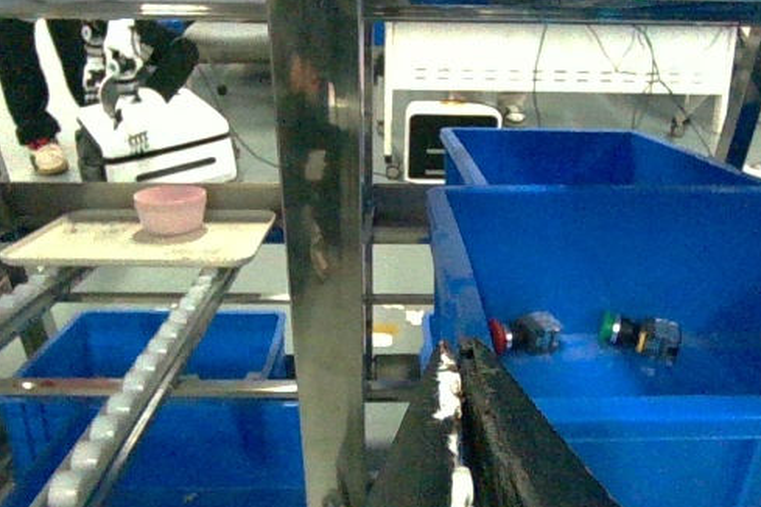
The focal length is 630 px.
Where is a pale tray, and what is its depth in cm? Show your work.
Pixel: (61, 248)
Endpoints: (22, 240), (262, 240)
Apparent span = 262 - 22 = 240 px
True span ≈ 36.1 cm
Depth = focal length * true span / apparent span = 630 * 36.1 / 240 = 94.8 cm
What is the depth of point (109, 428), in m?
0.56
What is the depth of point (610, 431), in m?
0.30
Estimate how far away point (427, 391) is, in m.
0.09
